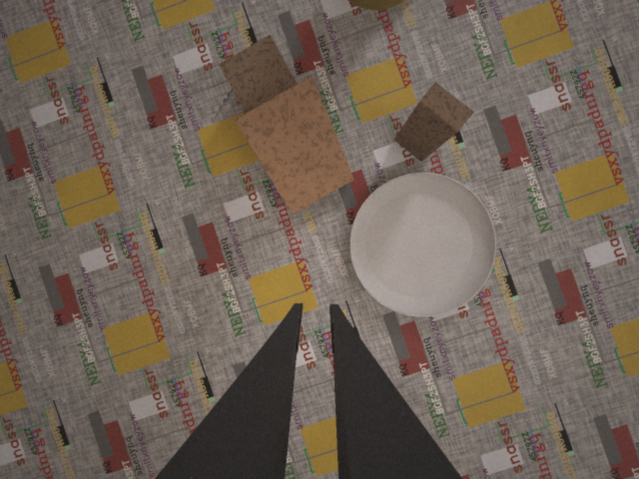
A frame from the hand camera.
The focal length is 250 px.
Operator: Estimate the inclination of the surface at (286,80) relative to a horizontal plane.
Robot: around 0°
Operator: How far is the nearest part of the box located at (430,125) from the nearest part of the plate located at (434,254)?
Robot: around 1.4 cm
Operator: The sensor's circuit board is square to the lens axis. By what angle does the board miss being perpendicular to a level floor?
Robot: around 88°
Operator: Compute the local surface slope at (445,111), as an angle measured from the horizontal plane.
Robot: around 0°
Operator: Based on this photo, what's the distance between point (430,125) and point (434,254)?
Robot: around 11.5 cm
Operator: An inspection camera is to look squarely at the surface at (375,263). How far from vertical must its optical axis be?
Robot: around 0°
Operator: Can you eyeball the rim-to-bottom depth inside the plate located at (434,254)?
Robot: around 1.0 cm
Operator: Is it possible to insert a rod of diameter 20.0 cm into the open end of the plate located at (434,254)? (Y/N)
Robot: N
